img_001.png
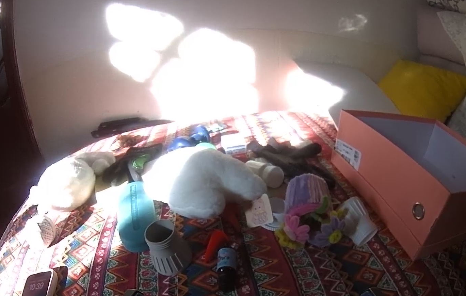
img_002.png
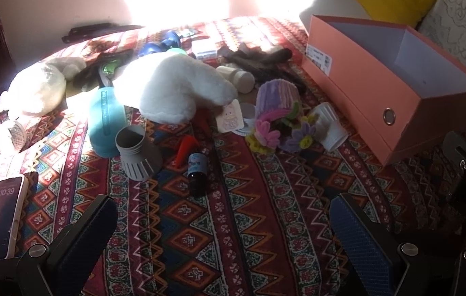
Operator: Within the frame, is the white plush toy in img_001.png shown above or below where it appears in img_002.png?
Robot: below
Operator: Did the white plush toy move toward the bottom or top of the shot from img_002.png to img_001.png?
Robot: bottom
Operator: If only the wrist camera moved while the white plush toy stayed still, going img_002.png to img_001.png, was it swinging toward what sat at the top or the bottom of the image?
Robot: the top
